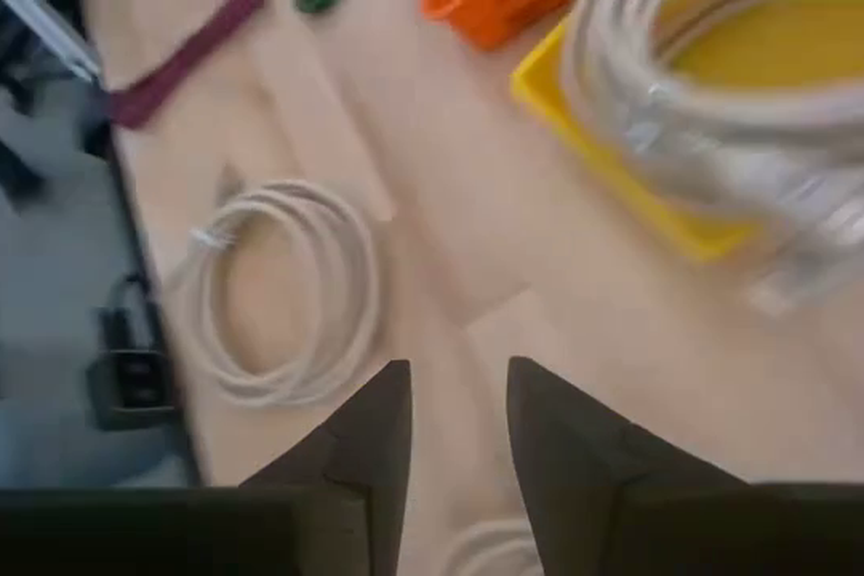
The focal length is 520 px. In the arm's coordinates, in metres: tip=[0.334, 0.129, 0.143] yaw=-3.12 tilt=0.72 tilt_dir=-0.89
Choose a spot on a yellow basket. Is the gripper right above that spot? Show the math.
Yellow basket: pixel (799, 42)
Spot straight below the gripper: (592, 387)
Error right in the image ~ 0.096 m
Error up in the image ~ 0.147 m
Image right, in the arm's axes = (cos(yaw), sin(yaw)) = (cos(-3.12), sin(-3.12)) = (-1.000, -0.022)
Image up, in the arm's axes = (-sin(yaw), cos(yaw)) = (0.022, -1.000)
Move = error right * image right + error up * image up = 0.096 * (-1.000, -0.022) + 0.147 * (0.022, -1.000) = (-0.093, -0.149) m
Target = tip + move = (0.334, 0.129) + (-0.093, -0.149) = (0.241, -0.020) m
Distance to move = sqrt((-0.093)**2 + (-0.149)**2) = 0.176 m
Lined up (within 0.02 m)? 0.176 >= 0.02, so no
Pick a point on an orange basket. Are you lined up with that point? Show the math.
Orange basket: pixel (487, 31)
Spot straight below the gripper: (592, 387)
Error right in the image ~ -0.039 m
Error up in the image ~ 0.188 m
Image right, in the arm's axes = (cos(yaw), sin(yaw)) = (cos(-3.12), sin(-3.12)) = (-1.000, -0.022)
Image up, in the arm's axes = (-sin(yaw), cos(yaw)) = (0.022, -1.000)
Move = error right * image right + error up * image up = -0.039 * (-1.000, -0.022) + 0.188 * (0.022, -1.000) = (0.043, -0.187) m
Target = tip + move = (0.334, 0.129) + (0.043, -0.187) = (0.377, -0.058) m
Distance to move = sqrt(0.043**2 + (-0.187)**2) = 0.192 m
Lined up (within 0.02 m)? 0.192 >= 0.02, so no
